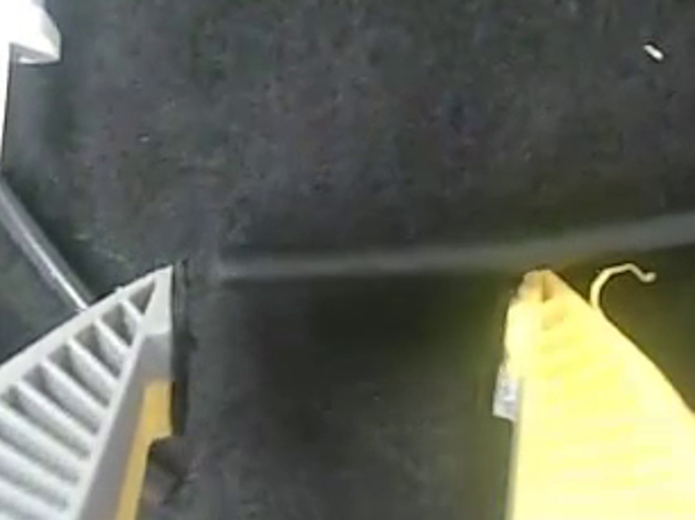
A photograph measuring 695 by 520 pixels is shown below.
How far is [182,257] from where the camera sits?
5.26 inches

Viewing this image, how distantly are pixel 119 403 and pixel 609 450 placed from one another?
46mm

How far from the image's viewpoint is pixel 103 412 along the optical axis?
100mm

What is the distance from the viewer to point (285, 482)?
13.5 cm

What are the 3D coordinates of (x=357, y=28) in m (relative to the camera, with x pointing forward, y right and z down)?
(0.128, 0.001, -0.029)

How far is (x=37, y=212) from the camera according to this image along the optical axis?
0.136 m

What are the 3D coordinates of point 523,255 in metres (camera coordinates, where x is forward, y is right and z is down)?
(0.128, 0.021, -0.001)

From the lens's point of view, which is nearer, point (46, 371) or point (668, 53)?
point (46, 371)

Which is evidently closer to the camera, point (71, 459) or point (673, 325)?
point (71, 459)

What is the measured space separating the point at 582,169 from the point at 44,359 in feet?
0.217

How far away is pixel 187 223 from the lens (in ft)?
0.437

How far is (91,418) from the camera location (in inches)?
3.97

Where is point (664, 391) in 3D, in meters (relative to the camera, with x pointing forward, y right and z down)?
(0.103, 0.030, 0.012)

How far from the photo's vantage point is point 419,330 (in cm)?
13.1

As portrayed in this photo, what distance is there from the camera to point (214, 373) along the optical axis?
135 mm

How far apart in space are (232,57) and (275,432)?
48 millimetres

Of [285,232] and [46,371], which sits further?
[285,232]

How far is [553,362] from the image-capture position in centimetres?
10.9

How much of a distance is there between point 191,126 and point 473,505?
5.9 centimetres

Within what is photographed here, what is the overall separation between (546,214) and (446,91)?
0.019m

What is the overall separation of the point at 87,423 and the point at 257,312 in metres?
0.036
